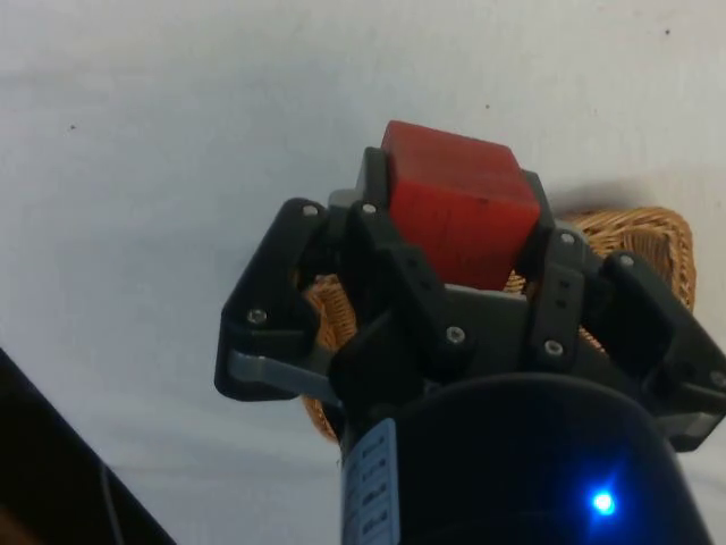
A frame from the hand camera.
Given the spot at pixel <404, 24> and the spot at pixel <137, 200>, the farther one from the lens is the spot at pixel <137, 200>.
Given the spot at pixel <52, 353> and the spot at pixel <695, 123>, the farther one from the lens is the spot at pixel <52, 353>.
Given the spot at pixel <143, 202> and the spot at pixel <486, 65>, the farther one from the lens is the spot at pixel <143, 202>.
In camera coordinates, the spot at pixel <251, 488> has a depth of seventy-four centimetres.
